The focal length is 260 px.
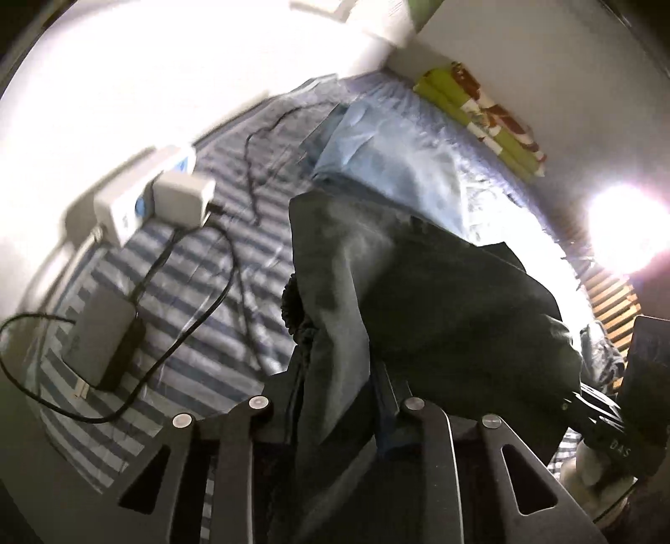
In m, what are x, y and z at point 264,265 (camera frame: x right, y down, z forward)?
(-0.067, -0.019, 0.233)

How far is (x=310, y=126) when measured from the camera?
0.382 meters

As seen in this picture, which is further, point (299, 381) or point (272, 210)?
point (272, 210)

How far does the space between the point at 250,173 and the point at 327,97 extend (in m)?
0.367

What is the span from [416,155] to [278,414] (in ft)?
1.400

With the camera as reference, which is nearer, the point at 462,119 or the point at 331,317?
the point at 331,317

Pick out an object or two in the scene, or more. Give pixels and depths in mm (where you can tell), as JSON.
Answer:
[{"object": "very bright light", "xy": [624, 230]}, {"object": "bed", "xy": [201, 293], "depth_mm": 196}, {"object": "grey flat box", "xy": [101, 335]}, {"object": "white power strip", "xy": [138, 197], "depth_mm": 167}, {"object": "white wall", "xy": [126, 84]}, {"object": "dark pants", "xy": [440, 301], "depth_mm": 139}]

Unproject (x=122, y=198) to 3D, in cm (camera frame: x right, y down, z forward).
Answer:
(-17.3, -7.0, 14.8)

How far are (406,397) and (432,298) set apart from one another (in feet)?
0.250

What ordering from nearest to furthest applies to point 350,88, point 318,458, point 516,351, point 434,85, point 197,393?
point 318,458, point 516,351, point 197,393, point 350,88, point 434,85

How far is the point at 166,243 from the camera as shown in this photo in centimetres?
19.9

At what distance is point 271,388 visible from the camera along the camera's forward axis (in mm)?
81

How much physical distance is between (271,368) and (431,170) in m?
0.373

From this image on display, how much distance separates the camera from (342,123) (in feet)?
1.090

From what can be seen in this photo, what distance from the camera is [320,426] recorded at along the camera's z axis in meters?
0.070

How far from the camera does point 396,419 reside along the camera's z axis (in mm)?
68

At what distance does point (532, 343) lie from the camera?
0.136 m

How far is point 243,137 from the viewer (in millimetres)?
305
